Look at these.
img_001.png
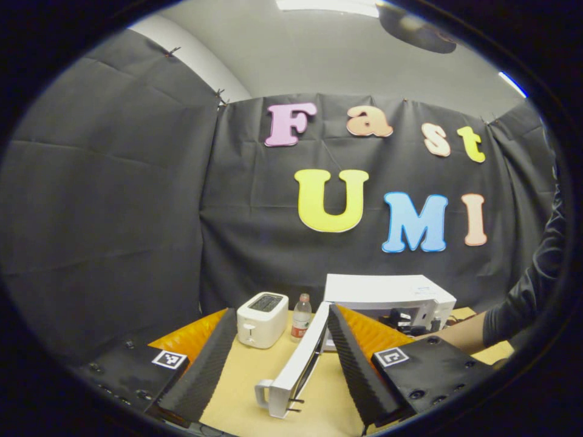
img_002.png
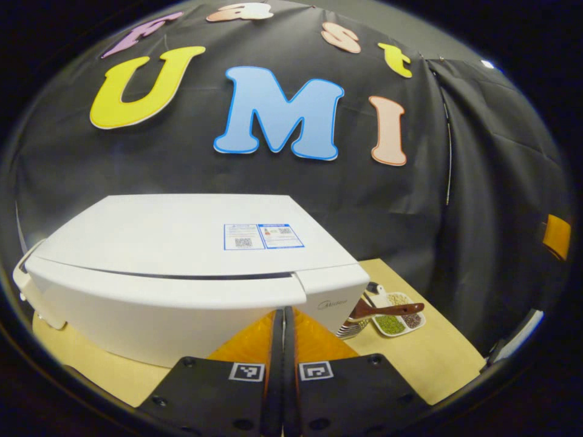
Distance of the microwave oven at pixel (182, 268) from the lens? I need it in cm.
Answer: 14.6
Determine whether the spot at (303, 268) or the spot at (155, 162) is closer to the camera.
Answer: spot at (303, 268)
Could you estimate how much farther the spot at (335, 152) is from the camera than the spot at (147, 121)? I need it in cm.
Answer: 22.7
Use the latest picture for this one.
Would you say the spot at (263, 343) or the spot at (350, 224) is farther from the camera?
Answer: spot at (350, 224)
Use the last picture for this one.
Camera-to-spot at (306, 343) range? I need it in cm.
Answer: 8.8
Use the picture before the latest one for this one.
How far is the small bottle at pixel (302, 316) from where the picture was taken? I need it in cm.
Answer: 60.6
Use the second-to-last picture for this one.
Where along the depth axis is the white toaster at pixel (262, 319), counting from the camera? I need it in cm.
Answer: 53.6
